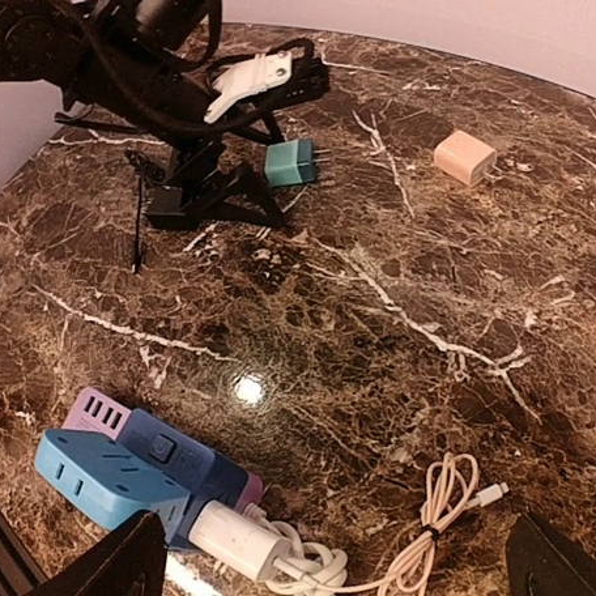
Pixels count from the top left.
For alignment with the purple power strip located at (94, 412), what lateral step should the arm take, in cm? Estimate: 18.2 centimetres to the left.
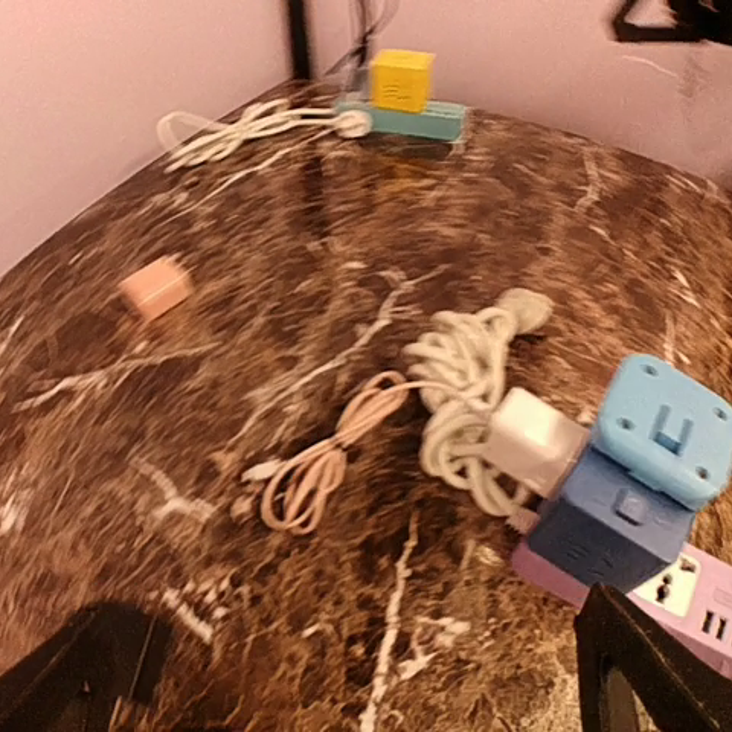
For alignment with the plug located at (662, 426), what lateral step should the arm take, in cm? Estimate: 13.8 centimetres to the right.
